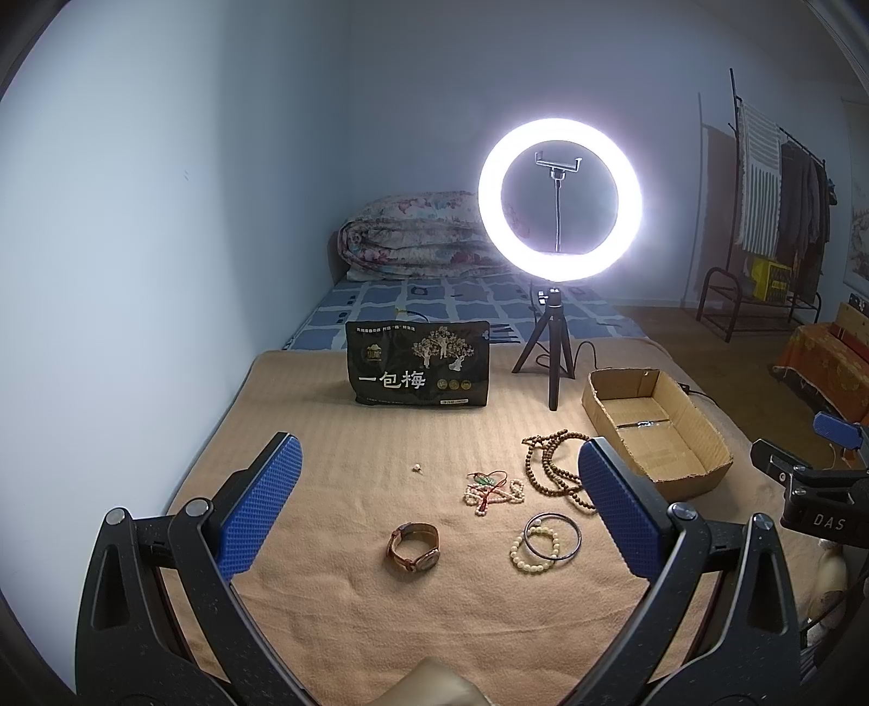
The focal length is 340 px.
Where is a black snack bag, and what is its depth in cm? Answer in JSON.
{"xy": [419, 364], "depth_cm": 54.8}
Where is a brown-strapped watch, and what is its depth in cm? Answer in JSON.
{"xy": [414, 547], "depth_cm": 32.8}
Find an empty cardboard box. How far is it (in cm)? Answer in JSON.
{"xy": [655, 429], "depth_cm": 46.1}
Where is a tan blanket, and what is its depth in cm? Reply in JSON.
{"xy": [381, 625], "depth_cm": 24.0}
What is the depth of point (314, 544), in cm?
32.2
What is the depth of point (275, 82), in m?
0.620
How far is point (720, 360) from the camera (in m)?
1.240
